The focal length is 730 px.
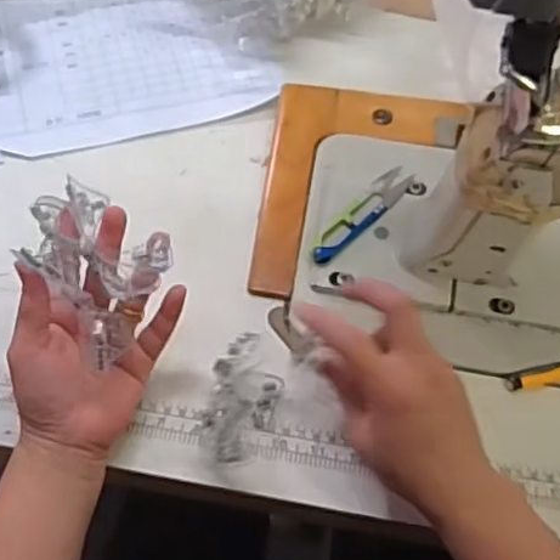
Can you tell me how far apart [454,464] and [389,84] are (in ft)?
1.253

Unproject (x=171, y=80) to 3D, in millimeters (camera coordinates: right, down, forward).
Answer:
(-96, -174, 643)

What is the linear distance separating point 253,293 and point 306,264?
45 millimetres

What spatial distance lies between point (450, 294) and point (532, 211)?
0.111 meters

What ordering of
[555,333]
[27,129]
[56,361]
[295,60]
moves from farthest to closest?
[295,60] → [27,129] → [555,333] → [56,361]

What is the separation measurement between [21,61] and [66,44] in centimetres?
4.3

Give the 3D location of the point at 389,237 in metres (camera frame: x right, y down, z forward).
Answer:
(0.078, -0.031, 0.543)

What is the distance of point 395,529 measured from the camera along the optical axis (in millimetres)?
459

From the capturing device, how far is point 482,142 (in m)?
0.415

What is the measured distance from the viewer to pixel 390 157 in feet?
1.898

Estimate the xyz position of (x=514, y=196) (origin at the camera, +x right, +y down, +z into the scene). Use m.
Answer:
(0.130, -0.047, 0.425)

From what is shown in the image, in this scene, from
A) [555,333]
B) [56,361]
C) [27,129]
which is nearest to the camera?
[56,361]

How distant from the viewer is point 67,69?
639 mm

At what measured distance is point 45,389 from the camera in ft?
1.359

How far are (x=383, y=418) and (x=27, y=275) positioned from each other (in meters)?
0.217

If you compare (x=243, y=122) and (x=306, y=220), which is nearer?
(x=306, y=220)

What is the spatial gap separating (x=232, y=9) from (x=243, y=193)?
0.216 meters

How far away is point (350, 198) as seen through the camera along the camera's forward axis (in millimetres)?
560

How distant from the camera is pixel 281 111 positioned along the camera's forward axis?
60.3cm

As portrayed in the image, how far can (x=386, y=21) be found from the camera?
27.48 inches

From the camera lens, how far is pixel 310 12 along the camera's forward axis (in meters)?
0.655

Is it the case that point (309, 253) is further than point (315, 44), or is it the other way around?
point (315, 44)

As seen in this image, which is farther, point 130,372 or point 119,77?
point 119,77
